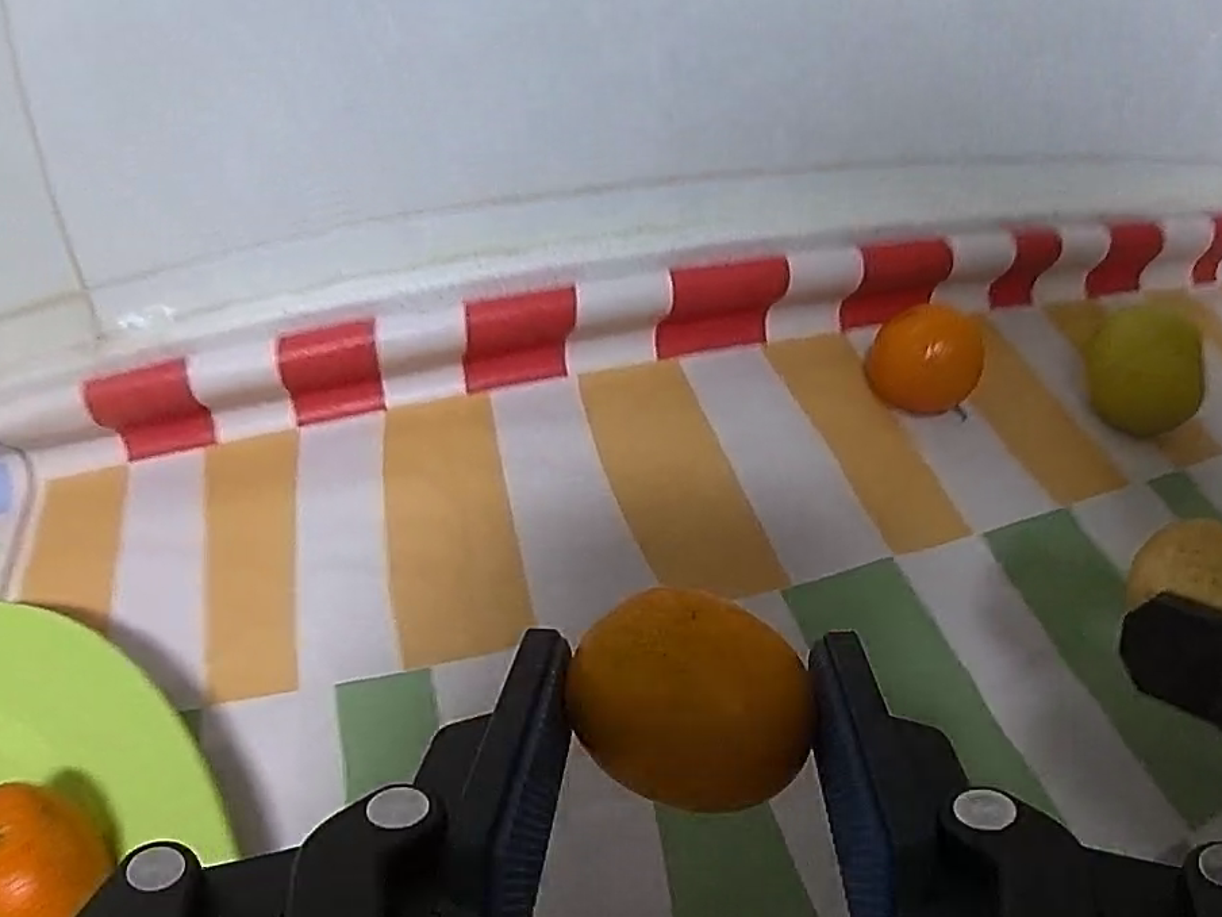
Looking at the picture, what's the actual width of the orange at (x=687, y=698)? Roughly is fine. Probably around 4cm.
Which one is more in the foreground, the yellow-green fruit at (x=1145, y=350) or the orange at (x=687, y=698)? The orange.
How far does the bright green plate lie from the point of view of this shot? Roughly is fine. Roughly 16cm from the viewpoint.
